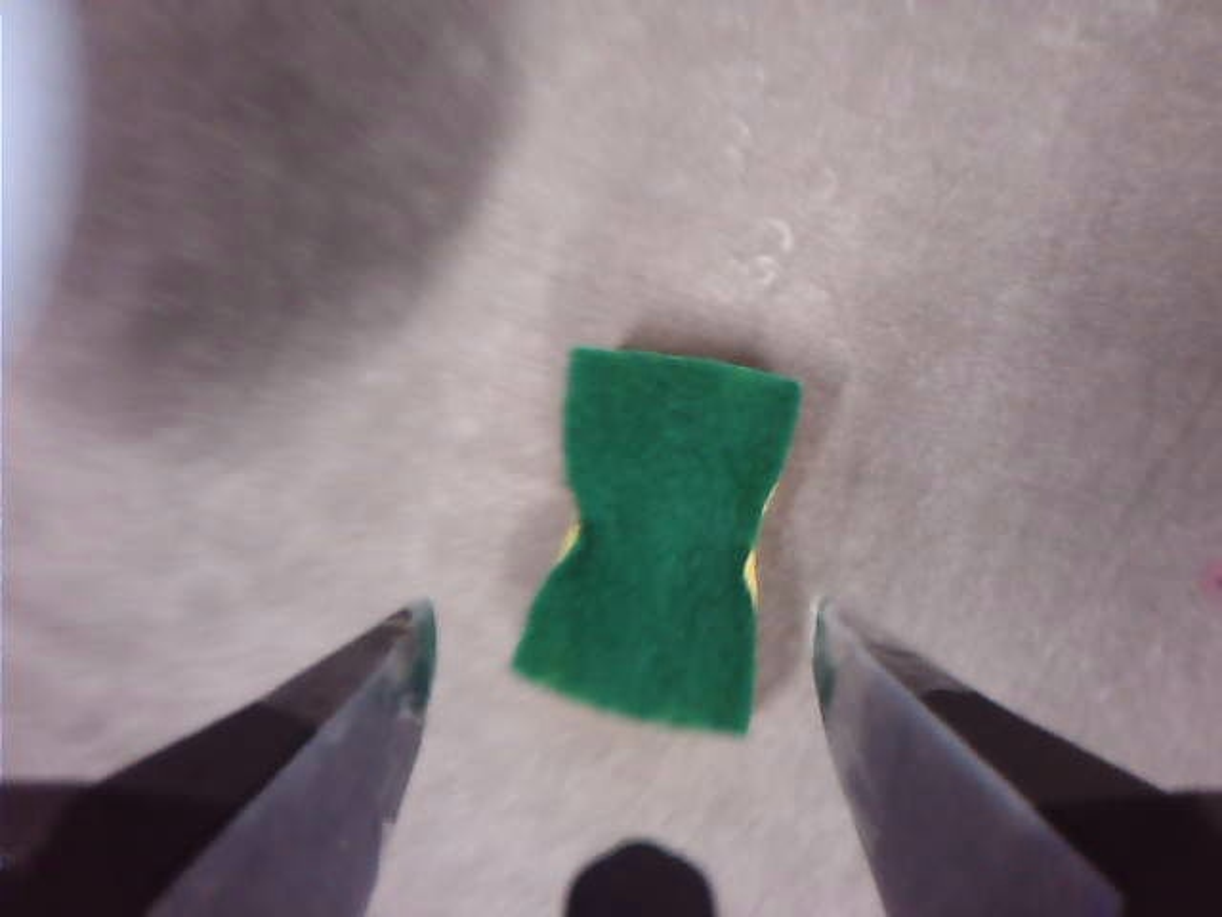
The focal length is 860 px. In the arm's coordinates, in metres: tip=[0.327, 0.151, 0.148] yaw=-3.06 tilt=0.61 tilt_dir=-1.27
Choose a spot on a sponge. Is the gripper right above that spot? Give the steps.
Sponge: pixel (663, 535)
Spot straight below the gripper: (678, 633)
Gap right in the image ≈ -0.004 m
Gap up in the image ≈ 0.026 m
Image right, in the arm's axes = (cos(yaw), sin(yaw)) = (cos(-3.06), sin(-3.06)) = (-0.997, -0.082)
Image up, in the arm's axes = (-sin(yaw), cos(yaw)) = (0.082, -0.997)
Move = gap right * image right + gap up * image up = -0.004 * (-0.997, -0.082) + 0.026 * (0.082, -0.997) = (0.006, -0.026) m
Goal = tip + move = (0.327, 0.151) + (0.006, -0.026) = (0.333, 0.125) m
Distance to move = sqrt(0.006^2 + (-0.026)^2) = 0.027 m
Lined up (within 0.02 m)? 0.027 >= 0.02, so no
